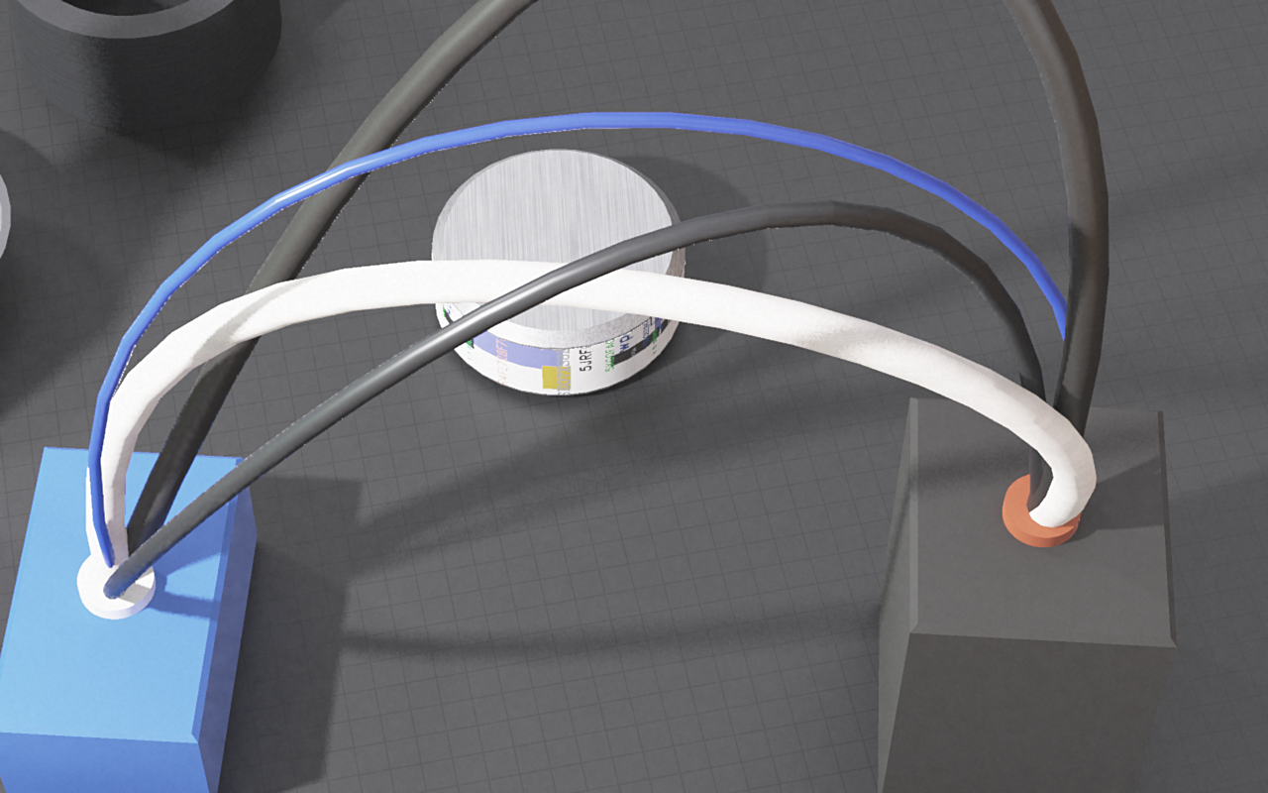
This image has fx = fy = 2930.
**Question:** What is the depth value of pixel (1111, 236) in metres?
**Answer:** 1.029 meters

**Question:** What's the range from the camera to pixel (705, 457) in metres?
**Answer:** 0.972 meters

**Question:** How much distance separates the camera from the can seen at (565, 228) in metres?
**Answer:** 0.983 meters

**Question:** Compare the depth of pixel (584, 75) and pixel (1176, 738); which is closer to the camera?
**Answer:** Pixel (1176, 738)

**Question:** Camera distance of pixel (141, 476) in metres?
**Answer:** 0.907 meters

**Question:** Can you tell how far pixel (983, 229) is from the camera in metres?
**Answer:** 1.030 meters

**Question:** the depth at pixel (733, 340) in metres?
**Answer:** 1.000 meters

